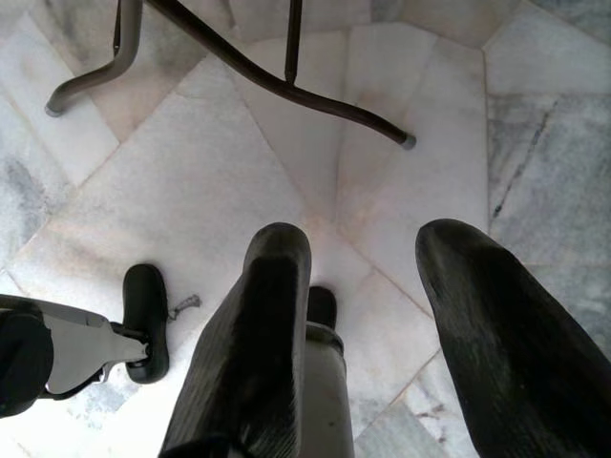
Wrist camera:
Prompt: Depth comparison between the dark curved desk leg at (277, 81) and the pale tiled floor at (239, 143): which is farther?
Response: pale tiled floor

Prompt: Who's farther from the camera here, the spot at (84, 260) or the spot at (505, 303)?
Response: spot at (84, 260)

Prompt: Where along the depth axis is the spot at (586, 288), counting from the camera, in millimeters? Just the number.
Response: 620

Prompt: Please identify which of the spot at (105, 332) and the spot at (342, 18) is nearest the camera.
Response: spot at (105, 332)

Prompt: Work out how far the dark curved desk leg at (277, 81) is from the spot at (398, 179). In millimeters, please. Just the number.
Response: 253

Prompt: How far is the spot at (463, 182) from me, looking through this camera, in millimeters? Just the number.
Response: 635

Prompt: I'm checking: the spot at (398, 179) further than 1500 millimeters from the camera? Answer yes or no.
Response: No.

